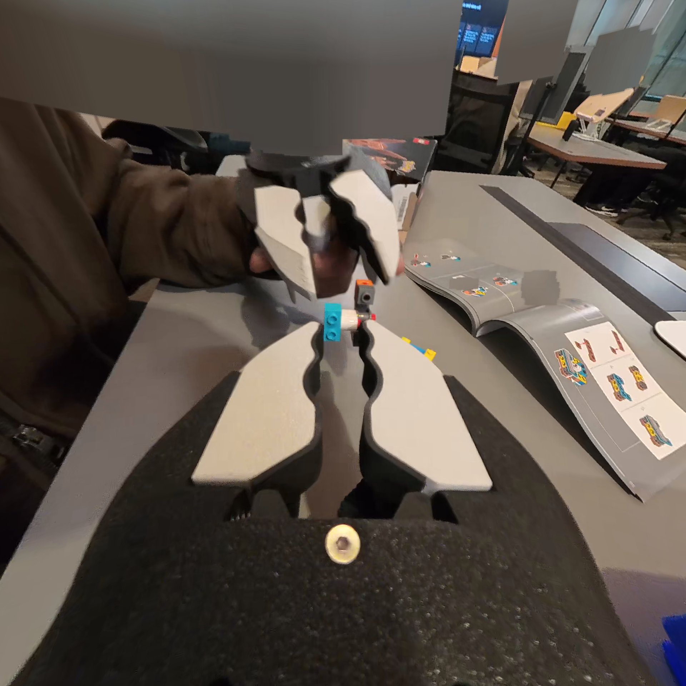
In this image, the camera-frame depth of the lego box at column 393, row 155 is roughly 470 mm.
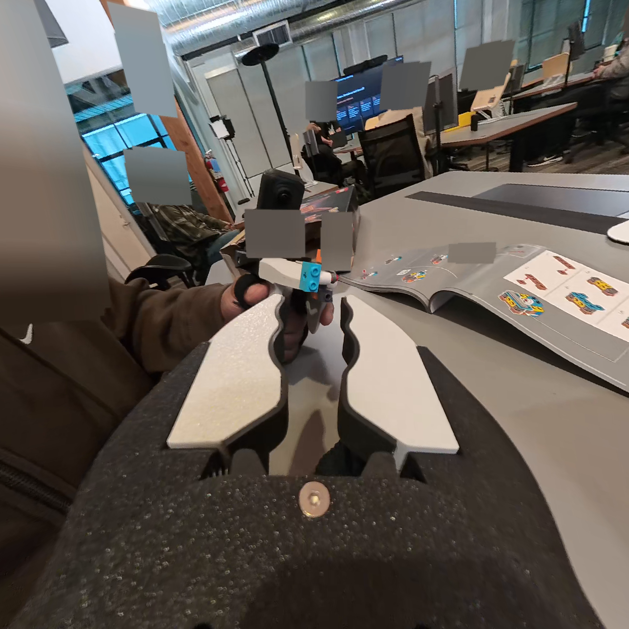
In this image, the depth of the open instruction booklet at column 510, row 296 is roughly 238 mm.
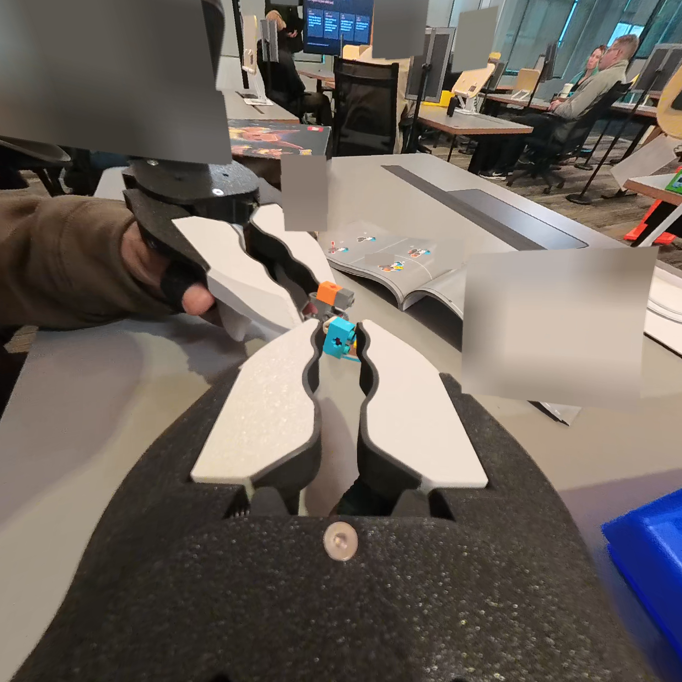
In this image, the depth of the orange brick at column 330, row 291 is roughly 139 mm.
